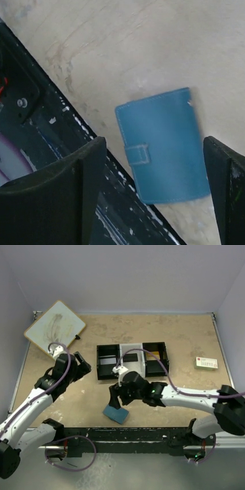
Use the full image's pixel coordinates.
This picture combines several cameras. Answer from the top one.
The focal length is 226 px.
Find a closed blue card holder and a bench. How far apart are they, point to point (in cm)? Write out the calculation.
Closed blue card holder: at (164, 148), depth: about 21.0 cm
Bench: at (244, 62), depth: about 19.9 cm
Gap across the image: about 10.5 cm
Depth gap = 21.0 - 19.9 = 1.1 cm
Total distance = sqrt(gap across the image^2 + depth gap^2) = sqrt(10.5^2 + 1.1^2) = 10.6 cm
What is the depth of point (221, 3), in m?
0.200
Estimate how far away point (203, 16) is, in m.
0.208
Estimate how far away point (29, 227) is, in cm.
6.1
